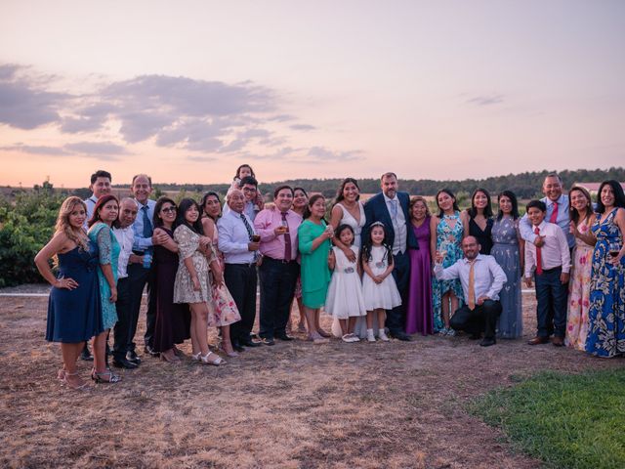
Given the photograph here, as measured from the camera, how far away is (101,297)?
5523 mm

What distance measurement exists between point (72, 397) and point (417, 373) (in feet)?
10.7

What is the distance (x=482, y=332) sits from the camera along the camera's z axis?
7523mm

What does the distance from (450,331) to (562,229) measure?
1881 millimetres

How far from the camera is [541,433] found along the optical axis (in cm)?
431

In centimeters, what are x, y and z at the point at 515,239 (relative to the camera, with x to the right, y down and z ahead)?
(254, 7, 740)

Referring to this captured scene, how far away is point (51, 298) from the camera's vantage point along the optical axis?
5.41 metres

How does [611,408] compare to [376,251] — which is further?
[376,251]

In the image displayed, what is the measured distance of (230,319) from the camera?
6488mm

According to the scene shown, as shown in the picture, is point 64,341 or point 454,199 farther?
point 454,199

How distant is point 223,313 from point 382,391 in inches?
80.6

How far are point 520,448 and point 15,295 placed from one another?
998 centimetres

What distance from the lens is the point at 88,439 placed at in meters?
4.30

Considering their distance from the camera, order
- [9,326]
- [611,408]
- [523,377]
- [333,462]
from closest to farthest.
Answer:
[333,462]
[611,408]
[523,377]
[9,326]

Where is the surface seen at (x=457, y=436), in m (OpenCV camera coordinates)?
(1.06, 1.48, 4.34)

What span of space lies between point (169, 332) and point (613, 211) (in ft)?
16.5

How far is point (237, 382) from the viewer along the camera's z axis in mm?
5645

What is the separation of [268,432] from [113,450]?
1.09m

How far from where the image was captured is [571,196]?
22.6ft

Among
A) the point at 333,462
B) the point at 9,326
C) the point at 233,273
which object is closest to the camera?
the point at 333,462

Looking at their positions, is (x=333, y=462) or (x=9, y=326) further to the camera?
(x=9, y=326)

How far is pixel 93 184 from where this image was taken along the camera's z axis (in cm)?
618

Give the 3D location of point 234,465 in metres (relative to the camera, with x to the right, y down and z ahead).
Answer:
(-0.51, 1.51, 3.86)
